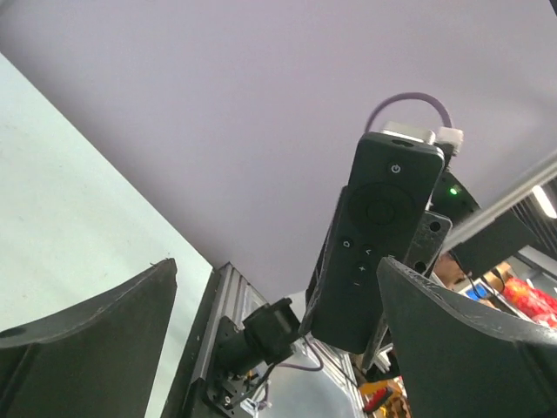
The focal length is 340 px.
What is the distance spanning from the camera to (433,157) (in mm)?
167

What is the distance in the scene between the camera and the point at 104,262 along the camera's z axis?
0.50 m

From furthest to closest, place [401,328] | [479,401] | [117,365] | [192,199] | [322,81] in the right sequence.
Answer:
1. [192,199]
2. [322,81]
3. [401,328]
4. [117,365]
5. [479,401]

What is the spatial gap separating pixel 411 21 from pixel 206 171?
0.54m

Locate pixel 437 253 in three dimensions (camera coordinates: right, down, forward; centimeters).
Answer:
(11.5, 3.1, 25.0)

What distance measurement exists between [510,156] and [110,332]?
929mm

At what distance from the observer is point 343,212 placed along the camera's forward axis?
17.9 cm

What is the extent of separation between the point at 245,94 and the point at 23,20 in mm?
454

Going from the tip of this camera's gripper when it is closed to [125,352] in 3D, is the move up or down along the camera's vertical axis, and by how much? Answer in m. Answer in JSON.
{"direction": "down", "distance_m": 0.023}

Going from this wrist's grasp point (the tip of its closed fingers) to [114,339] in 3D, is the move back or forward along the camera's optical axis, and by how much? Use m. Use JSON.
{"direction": "back", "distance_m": 0.058}

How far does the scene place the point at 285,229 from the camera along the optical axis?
0.83 metres

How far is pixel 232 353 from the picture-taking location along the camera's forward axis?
1.812 feet

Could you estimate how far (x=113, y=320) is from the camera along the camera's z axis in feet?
0.30

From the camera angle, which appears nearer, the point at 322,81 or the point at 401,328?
the point at 401,328

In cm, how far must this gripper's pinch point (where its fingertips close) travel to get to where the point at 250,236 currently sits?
69.5

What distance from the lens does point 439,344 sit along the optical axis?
0.299 feet

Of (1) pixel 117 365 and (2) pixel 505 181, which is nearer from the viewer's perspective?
(1) pixel 117 365

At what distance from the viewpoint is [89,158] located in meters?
0.65

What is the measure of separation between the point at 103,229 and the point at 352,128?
0.54 m

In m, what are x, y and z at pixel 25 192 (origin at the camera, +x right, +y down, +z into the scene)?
(-0.354, -0.026, 0.465)

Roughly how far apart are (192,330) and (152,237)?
19.7 centimetres

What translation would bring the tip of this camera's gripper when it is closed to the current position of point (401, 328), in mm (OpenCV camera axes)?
(44, 23, -31)

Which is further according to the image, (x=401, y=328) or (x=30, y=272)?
(x=30, y=272)

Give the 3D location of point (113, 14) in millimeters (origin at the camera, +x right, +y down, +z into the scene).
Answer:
(-334, -392, 668)

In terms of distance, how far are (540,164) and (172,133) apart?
0.86 meters

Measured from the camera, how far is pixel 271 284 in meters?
0.89

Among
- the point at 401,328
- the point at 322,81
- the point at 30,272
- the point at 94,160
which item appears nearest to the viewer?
the point at 401,328
